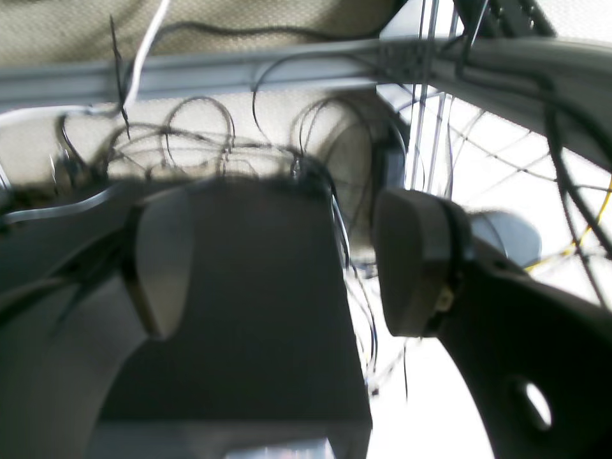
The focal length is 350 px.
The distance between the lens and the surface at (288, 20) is 34 cm.
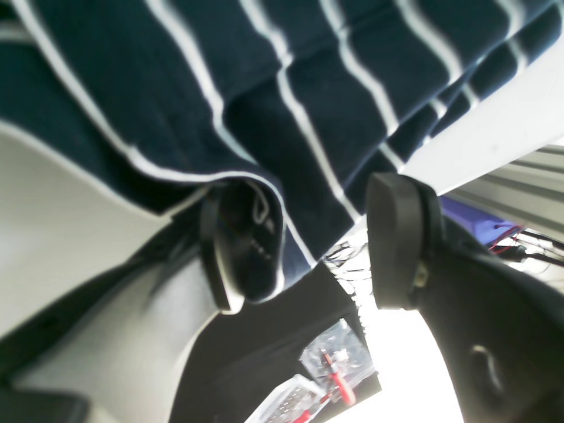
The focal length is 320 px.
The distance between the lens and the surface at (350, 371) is 58 cm.
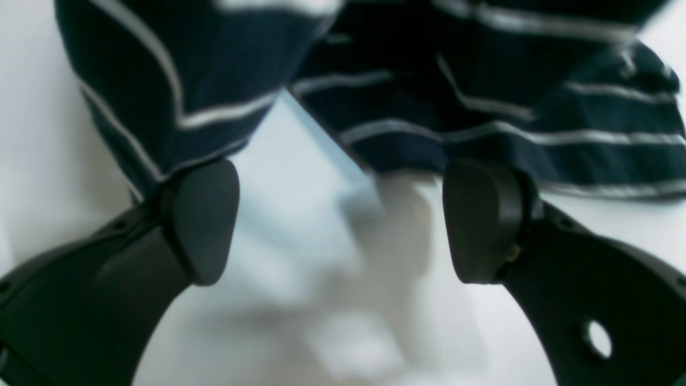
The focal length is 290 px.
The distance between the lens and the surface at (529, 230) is 7 cm.
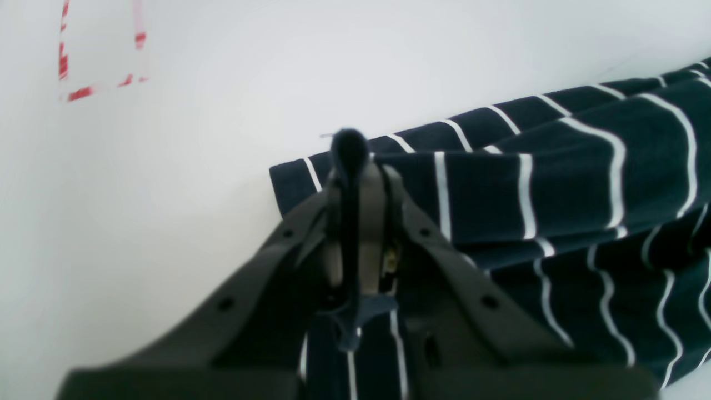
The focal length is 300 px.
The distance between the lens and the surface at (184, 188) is 21 cm.
